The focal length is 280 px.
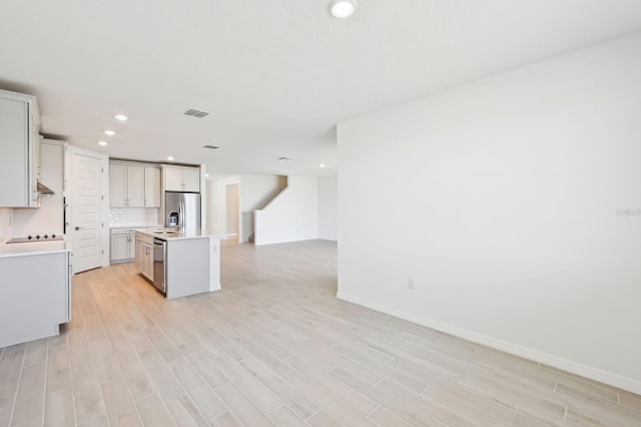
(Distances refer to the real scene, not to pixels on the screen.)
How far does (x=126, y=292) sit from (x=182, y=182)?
353 centimetres

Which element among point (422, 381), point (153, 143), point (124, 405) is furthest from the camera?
point (153, 143)

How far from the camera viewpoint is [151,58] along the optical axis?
7.31ft

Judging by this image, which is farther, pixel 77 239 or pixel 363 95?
pixel 77 239

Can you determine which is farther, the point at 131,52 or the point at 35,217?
the point at 35,217

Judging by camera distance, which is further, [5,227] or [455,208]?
[5,227]

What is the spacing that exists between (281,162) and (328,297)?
169 inches

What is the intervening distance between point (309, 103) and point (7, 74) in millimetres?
2795

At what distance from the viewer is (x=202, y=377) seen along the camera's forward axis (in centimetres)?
217

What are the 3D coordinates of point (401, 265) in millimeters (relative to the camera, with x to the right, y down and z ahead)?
(967, 621, 3380)

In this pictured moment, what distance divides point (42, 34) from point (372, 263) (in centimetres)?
369

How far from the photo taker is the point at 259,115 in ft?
12.0

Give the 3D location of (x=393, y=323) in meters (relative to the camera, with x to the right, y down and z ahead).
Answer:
(0.83, 1.25, 3.24)

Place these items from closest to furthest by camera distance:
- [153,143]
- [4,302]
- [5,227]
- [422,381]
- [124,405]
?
[124,405] → [422,381] → [4,302] → [5,227] → [153,143]

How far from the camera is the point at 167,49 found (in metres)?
2.11

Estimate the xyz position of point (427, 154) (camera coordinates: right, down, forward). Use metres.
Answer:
(1.18, -0.65, 3.13)

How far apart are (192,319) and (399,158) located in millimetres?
3111

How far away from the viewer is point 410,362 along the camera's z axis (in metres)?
2.44

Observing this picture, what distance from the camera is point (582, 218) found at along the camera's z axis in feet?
7.44

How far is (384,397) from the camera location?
6.50 feet

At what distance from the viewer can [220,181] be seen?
37.5 ft

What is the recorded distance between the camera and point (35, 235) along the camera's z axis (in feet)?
14.4

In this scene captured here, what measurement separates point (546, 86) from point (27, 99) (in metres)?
4.78
